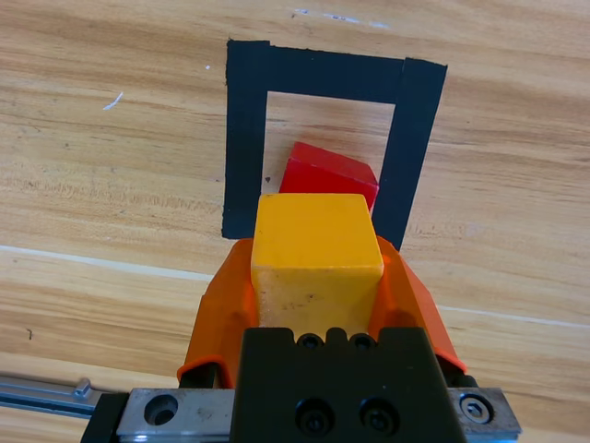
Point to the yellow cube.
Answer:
(315,252)

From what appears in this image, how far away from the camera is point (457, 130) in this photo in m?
0.176

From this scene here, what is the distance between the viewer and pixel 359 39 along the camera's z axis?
16.4 cm

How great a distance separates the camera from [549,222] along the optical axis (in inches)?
7.54

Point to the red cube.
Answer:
[329, 172]

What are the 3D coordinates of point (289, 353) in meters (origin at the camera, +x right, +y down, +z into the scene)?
(-0.001, 0.026, 0.077)

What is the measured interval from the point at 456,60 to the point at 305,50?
0.228ft

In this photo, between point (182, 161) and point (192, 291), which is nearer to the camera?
point (182, 161)

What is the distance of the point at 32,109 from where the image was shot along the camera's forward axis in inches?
7.44

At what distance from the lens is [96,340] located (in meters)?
0.252

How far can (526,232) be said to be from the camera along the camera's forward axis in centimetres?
19.5

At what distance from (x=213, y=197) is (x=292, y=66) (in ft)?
0.261

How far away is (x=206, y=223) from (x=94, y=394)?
17.2 centimetres

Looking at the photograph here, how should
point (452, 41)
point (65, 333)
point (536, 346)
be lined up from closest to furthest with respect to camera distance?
point (452, 41), point (536, 346), point (65, 333)

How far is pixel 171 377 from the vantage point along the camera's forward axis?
0.857 ft

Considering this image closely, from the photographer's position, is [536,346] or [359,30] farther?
[536,346]

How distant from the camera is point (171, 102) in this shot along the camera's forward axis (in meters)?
0.182

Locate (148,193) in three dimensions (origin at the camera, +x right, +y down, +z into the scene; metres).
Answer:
(-0.082, -0.020, 0.203)

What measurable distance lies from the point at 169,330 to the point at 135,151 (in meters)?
0.121
